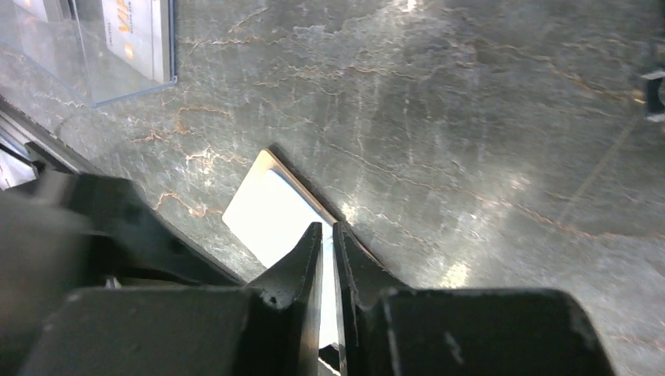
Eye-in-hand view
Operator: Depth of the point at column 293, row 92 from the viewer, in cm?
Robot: 20 cm
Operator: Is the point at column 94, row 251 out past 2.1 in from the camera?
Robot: yes
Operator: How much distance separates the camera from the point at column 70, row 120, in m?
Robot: 0.40 m
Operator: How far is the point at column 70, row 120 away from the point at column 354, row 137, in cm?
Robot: 38 cm
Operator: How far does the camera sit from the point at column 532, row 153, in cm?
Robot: 15 cm
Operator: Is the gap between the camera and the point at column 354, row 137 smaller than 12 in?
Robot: yes
